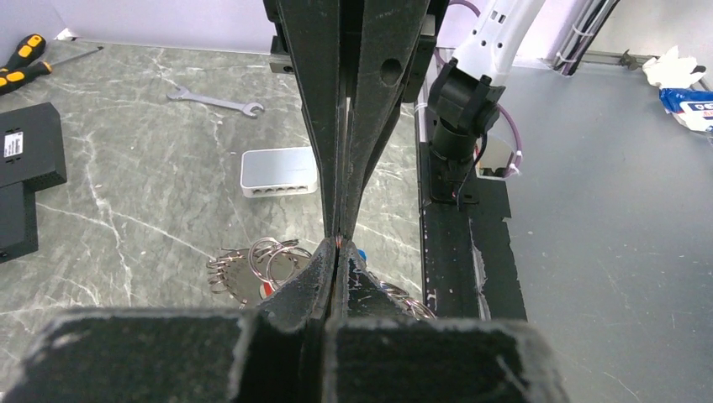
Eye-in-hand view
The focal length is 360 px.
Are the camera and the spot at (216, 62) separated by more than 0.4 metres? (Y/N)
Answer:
Y.
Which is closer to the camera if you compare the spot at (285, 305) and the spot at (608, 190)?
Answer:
The spot at (285, 305).
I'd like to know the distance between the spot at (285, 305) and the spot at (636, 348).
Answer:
About 0.487 metres.
